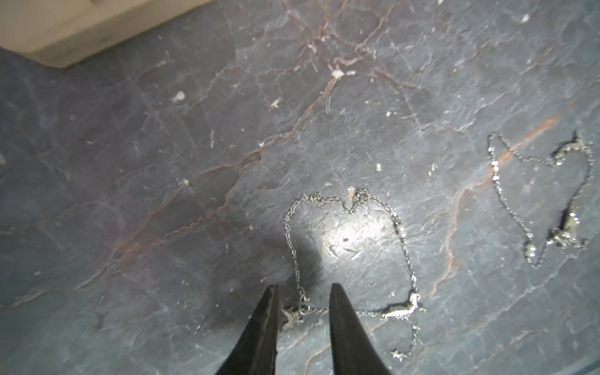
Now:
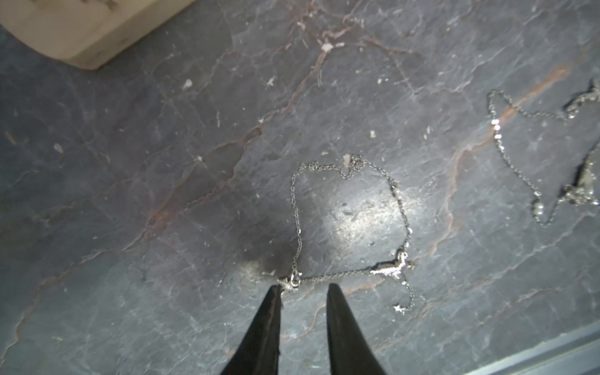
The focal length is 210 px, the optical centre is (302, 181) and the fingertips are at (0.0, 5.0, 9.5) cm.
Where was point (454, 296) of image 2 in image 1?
[451, 339]
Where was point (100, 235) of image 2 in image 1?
[44, 270]
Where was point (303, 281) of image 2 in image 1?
[296, 324]
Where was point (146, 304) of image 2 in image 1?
[98, 358]
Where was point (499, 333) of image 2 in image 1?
out of view
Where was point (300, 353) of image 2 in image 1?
out of view
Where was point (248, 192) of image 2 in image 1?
[240, 223]
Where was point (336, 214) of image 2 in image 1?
[336, 251]
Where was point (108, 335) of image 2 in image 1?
out of view
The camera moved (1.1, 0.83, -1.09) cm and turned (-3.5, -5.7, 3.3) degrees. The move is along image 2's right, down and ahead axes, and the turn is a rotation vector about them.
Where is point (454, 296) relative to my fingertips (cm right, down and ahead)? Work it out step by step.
Match in image 1: (451, 339)
Lens distortion: small
Without the rotation = (451, 339) rotated by (3.5, 5.7, -3.3) degrees = (486, 322)
Disparity in x = 486 − 454 = 32 px
Pixels from centre = 486 − 302 = 184 px
Depth = (focal length × move right − pixels from centre × move ahead) ÷ disparity = (210 × 1.1 − 184 × (-1.09)) ÷ 32 = (231 − (-200.56)) ÷ 32 = 431.56 ÷ 32 = 13.5 cm
Right of the camera ≈ 9.8 cm
Down from the camera ≈ 6.9 cm
Offset = (right, down, depth) − fingertips = (9.8, 6.9, 13.5) − (0.0, 5.0, 9.5) = (9.8, 1.9, 4.0) cm
Between the fingers? no
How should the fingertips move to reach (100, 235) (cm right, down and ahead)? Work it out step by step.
Match in image 1: (44, 270)
Lens distortion: small
Without the rotation = (44, 270) rotated by (3.5, 5.7, -3.3) degrees = (100, 259)
Disparity in y = 259 − 235 = 24 px
Pixels from centre = 259 − 181 = 78 px
Depth = (focal length × move down − pixels from centre × move ahead) ÷ disparity = (210 × 0.83 − 78 × (-1.09)) ÷ 24 = (174.3 − (-85.02)) ÷ 24 = 259.32 ÷ 24 = 10.8 cm
Right of the camera ≈ -10.4 cm
Down from the camera ≈ 2.6 cm
Offset = (right, down, depth) − fingertips = (-10.4, 2.6, 10.8) − (0.0, 5.0, 9.5) = (-10.4, -2.4, 1.3) cm
Between the fingers? no
